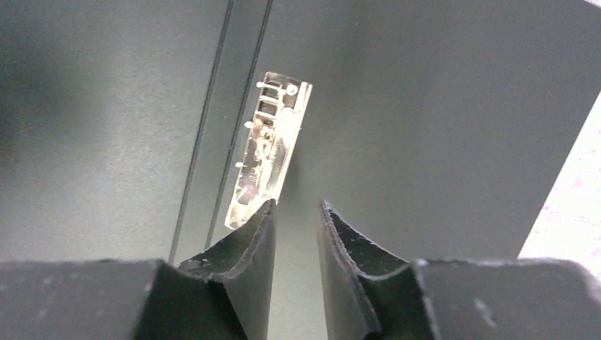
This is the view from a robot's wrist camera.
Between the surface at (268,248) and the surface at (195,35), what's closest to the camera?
the surface at (268,248)
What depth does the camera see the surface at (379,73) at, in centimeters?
19.0 cm
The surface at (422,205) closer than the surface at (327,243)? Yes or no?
no
